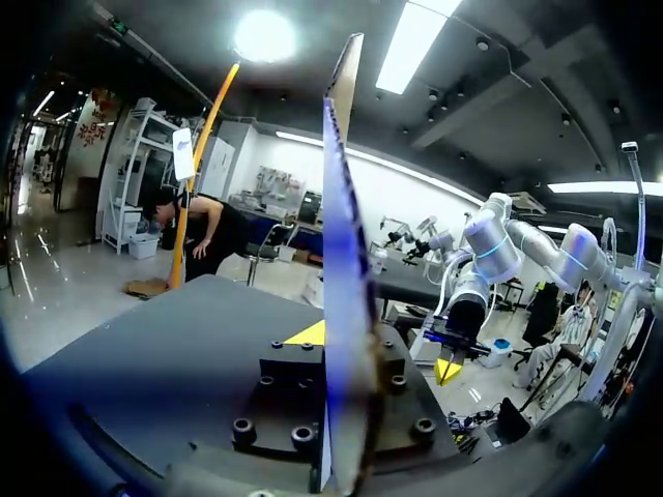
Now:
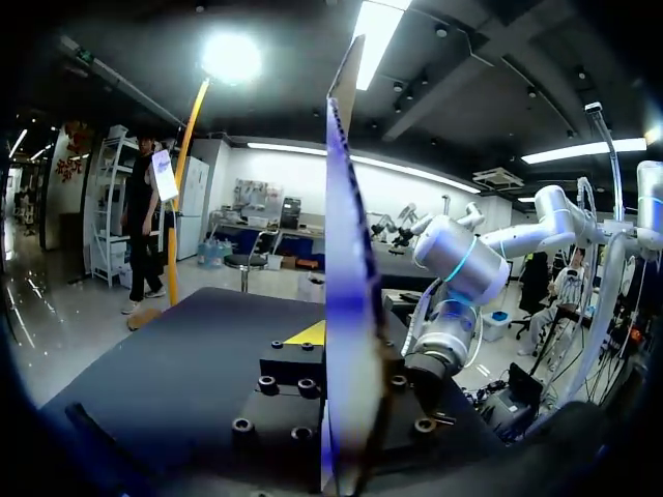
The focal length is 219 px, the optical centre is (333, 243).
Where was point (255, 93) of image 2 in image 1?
[288, 82]
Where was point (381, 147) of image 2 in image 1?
[410, 154]
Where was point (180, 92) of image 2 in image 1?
[212, 72]
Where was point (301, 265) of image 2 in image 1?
[313, 261]
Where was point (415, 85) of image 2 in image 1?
[451, 96]
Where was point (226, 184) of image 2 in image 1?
[249, 170]
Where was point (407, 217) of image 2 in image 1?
[426, 230]
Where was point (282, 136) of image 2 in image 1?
[311, 129]
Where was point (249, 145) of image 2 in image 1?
[277, 134]
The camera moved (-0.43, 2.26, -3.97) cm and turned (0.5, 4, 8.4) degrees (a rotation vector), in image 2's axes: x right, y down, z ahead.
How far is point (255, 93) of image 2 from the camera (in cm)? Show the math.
Same point in image 1: (288, 82)
Lens distortion: too large to triangulate
Estimated depth ≈ 318.1 cm
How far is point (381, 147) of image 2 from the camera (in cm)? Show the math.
Same point in image 1: (410, 154)
Lens distortion: too large to triangulate
Estimated depth ≈ 456.5 cm
